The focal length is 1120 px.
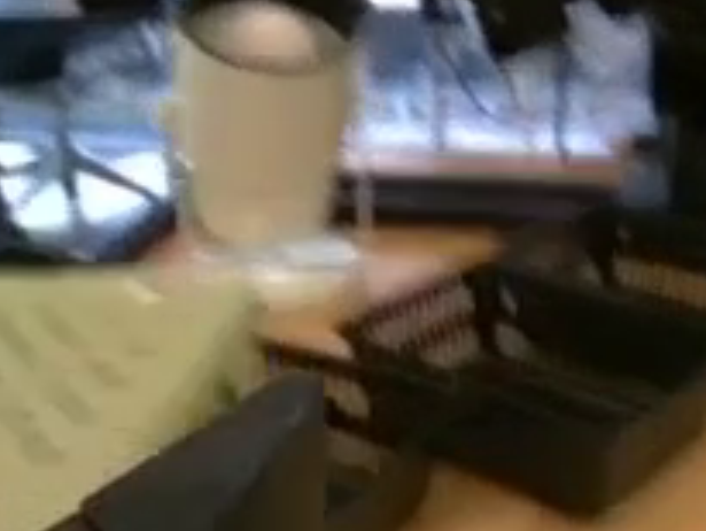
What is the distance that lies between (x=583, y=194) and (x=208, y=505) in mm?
726

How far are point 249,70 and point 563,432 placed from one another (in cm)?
26.2

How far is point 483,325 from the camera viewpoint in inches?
22.98

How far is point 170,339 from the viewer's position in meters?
0.281

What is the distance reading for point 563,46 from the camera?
0.597 m

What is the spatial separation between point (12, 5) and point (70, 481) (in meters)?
2.059

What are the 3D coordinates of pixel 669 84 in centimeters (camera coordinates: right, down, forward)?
(19.9, -11.4, 68.3)

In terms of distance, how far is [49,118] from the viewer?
3.396 metres

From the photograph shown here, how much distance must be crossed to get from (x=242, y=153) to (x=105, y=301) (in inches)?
13.18

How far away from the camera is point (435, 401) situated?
46.0 cm

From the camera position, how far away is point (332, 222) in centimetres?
78.5

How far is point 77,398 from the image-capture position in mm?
258

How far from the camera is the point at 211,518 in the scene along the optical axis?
0.075m

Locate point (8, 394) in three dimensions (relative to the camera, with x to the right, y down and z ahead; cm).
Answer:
(-7.8, 2.9, 26.2)

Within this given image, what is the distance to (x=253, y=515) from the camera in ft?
0.263

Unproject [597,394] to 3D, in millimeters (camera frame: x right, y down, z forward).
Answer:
(120, 63, 538)
